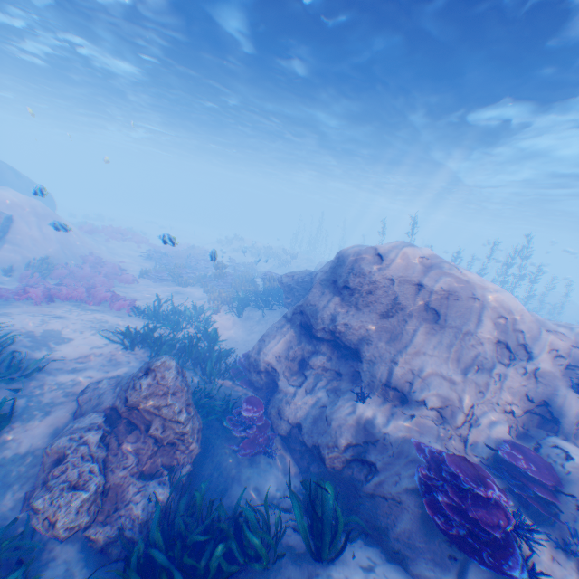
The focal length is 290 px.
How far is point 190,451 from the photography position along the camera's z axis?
690 centimetres

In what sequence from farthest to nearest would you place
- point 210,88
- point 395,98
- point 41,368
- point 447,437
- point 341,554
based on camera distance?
point 210,88 → point 395,98 → point 41,368 → point 447,437 → point 341,554

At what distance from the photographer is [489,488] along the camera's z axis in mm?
4641

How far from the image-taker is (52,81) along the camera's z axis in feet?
79.3

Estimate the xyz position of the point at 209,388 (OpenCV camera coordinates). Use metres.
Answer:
(-2.65, 3.27, 9.57)

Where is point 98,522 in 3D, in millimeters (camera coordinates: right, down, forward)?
(-3452, 4203, 5223)

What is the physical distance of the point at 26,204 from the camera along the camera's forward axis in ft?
55.1

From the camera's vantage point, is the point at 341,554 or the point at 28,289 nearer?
the point at 341,554

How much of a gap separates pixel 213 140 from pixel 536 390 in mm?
36274

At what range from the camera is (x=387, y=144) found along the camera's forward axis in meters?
22.2

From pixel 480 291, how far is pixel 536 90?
33.3 feet

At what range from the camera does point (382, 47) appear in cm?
1113

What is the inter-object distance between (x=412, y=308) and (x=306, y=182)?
47.8 m

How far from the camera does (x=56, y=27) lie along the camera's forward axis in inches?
586

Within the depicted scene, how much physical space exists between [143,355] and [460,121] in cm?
1940

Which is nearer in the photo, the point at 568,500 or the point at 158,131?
the point at 568,500

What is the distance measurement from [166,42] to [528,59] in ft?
50.6

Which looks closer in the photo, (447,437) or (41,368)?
(447,437)

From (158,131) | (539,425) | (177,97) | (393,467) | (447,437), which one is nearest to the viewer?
(393,467)

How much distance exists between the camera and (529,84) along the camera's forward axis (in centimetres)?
1151

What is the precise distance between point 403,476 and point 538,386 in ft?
13.2

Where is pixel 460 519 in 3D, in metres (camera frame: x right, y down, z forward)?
(2.68, 3.62, 4.55)

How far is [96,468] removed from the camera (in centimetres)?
505
